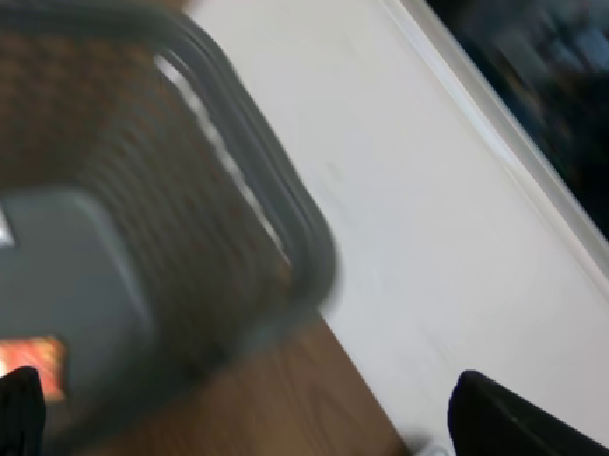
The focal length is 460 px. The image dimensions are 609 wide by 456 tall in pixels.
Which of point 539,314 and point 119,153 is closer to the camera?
point 119,153

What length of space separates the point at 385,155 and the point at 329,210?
11.7cm

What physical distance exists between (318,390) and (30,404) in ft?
2.00

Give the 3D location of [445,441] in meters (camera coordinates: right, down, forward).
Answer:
(0.196, 0.299, 0.652)

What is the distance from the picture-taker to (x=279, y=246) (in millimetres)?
382

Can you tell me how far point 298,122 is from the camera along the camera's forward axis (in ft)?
2.15

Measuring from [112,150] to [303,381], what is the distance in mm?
402

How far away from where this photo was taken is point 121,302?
1.595 ft

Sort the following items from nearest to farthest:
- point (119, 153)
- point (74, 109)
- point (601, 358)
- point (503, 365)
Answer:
point (74, 109) → point (119, 153) → point (601, 358) → point (503, 365)

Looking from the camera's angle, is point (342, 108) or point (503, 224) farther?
point (342, 108)

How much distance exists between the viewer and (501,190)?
1.757 feet

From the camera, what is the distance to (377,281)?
0.65 meters

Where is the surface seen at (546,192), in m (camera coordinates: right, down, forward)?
(0.260, -0.038, 0.521)

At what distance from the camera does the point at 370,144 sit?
1.991 ft

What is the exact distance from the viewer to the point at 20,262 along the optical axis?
43.3 cm

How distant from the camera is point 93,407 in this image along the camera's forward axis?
1.362 ft

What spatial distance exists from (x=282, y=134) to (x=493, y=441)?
2.045 feet

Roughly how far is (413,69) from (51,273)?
468 mm

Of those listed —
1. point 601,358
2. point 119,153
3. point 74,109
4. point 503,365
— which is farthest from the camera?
point 503,365

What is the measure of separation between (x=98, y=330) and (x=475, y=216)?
44.4 centimetres

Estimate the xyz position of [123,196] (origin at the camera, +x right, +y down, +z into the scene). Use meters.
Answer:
(-0.202, -0.035, 0.489)

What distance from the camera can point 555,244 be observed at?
1.707 ft

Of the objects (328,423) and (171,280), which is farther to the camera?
(328,423)
